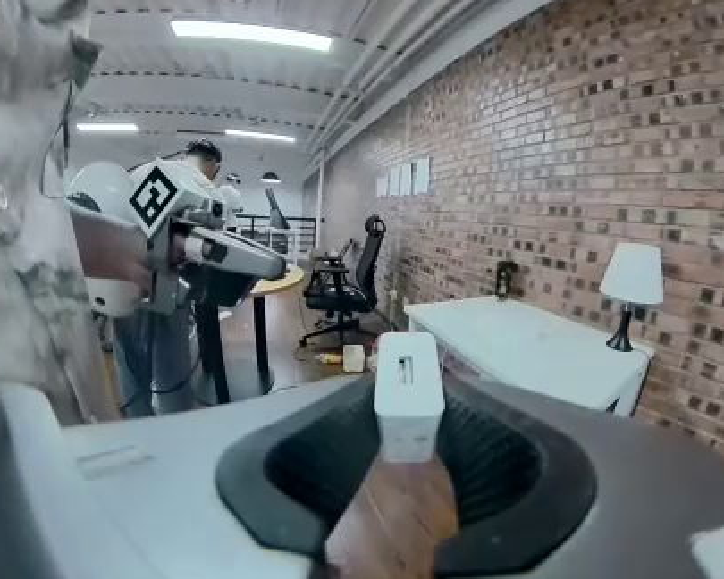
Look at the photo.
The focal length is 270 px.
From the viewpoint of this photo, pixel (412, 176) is 222 centimeters away.
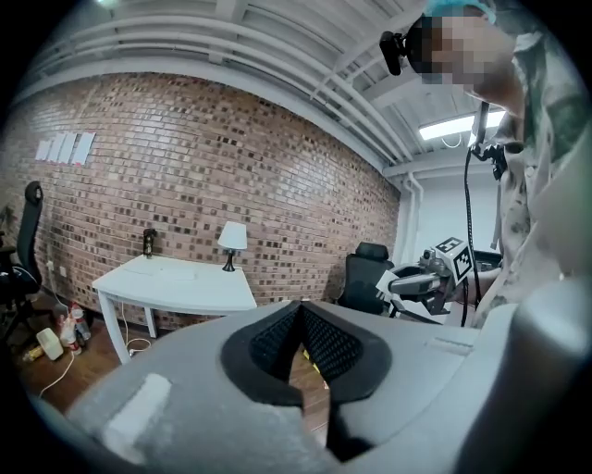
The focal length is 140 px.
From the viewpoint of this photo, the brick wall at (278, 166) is 120 centimeters away.
